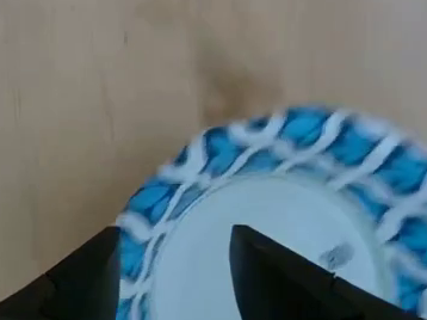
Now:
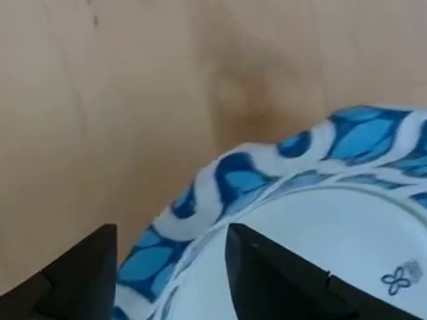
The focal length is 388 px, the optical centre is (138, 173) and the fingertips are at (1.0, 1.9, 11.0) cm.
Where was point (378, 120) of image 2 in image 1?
[312, 111]
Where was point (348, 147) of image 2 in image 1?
[292, 131]
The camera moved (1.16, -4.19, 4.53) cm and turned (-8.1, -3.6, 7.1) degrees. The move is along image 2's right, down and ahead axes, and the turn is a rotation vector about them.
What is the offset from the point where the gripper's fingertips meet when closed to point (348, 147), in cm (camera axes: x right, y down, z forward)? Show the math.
Match in image 1: (292, 131)
Lens distortion: small
With the camera's turn undone = (292, 131) rotated by (8.1, 3.6, -7.1) degrees = (316, 51)
Shift in y = 51 − 147 = -96 px
Pixels from centre = 51 − 173 = -122 px
Depth = (focal length × move down − pixels from centre × move ahead) ÷ shift = (388 × (-4.19) − (-122) × 4.53) ÷ (-96) = (-1625.72 − (-552.66)) ÷ (-96) = -1073.06 ÷ (-96) = 11.2 cm
Right of the camera = (x − centre x) × depth ÷ focal length = (348 − 138) × 11.2 ÷ 388 = 6.1 cm
Down from the camera = (y − centre y) × depth ÷ focal length = (147 − 173) × 11.2 ÷ 388 = -0.8 cm
Offset = (right, down, depth) − fingertips = (6.1, -0.8, 11.2) − (1.0, 1.9, 11.0) = (5.1, -2.7, 0.2) cm
Between the fingers? no
